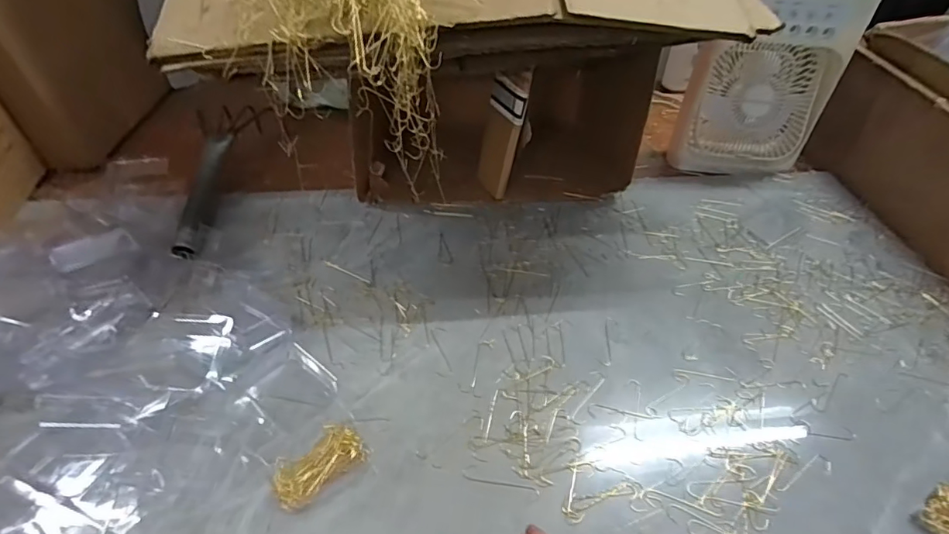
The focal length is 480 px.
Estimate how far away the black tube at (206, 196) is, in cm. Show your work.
Edges: (224, 134), (184, 258)
Physical span ≈ 15.5 cm
Span in pixels = √((224 - 184)² + (258 - 134)²) = 130 px
Distance from the camera = focal length · physical span / span in pixels = 480 · 15.5 / 130 = 57.2 cm
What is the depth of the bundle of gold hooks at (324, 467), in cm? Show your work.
Edges: (276, 499), (359, 434)
Physical span ≈ 8.4 cm
Span in pixels = √((359 - 276)² + (499 - 434)²) = 105 px
Distance from the camera = focal length · physical span / span in pixels = 480 · 8.4 / 105 = 38.4 cm
